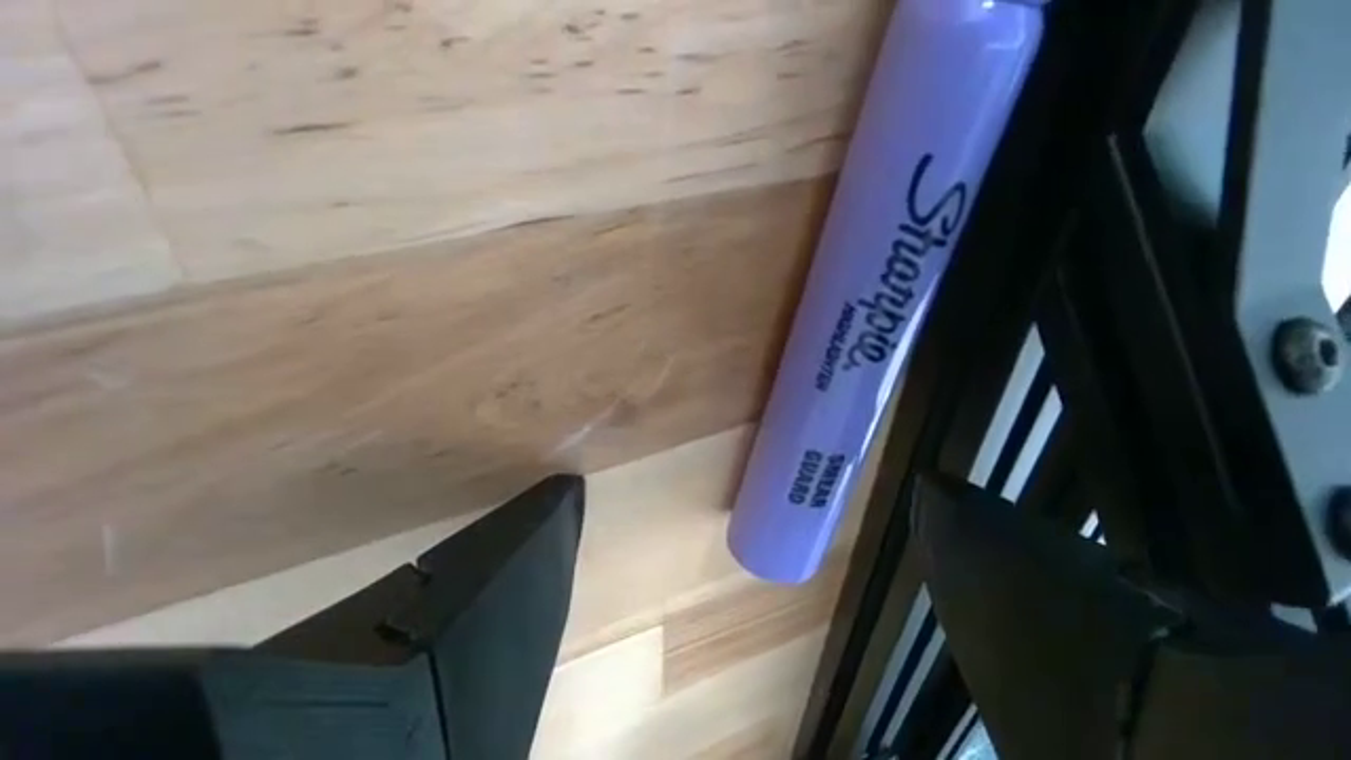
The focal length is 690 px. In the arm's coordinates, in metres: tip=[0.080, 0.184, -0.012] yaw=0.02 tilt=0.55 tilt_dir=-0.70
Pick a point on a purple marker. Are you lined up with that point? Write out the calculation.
Purple marker: at (887, 294)
Going straight down, the gripper lands at: (717, 441)
Error right in the image ≈ 0.020 m
Error up in the image ≈ 0.032 m
Image right, in the arm's axes = (cos(yaw), sin(yaw)) = (cos(0.02), sin(0.02)) = (1.000, 0.020)
Image up, in the arm's axes = (-sin(yaw), cos(yaw)) = (-0.020, 1.000)
Move = error right × image right + error up × image up = 0.020 × (1.000, 0.020) + 0.032 × (-0.020, 1.000) = (0.019, 0.032) m
Target = tip + move = (0.080, 0.184) + (0.019, 0.032) = (0.099, 0.216) m
Length of the move = √(0.019² + 0.032²) = 0.037 m
Lined up (within 0.02 m)? 0.037 ≥ 0.02, so no
